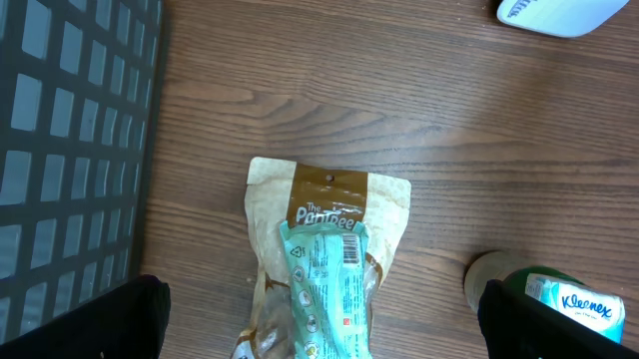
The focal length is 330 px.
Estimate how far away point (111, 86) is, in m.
0.216
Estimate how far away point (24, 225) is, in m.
0.160
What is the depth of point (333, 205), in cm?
29.0
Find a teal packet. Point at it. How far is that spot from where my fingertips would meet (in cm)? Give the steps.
Where the fingertips would meet: at (317, 294), depth ≈ 9.5 cm
Teal packet: at (324, 248), depth ≈ 26.5 cm
Ahead = object depth - fingertip depth = 26.5 - 9.5 = 17.0 cm
Right of the fingertips ≈ 0.4 cm
Down from the fingertips ≈ 2.2 cm
Straight-line distance = √(ahead² + right² + down²) = √(17.0² + 0.4² + 2.2²) = 17.1 cm
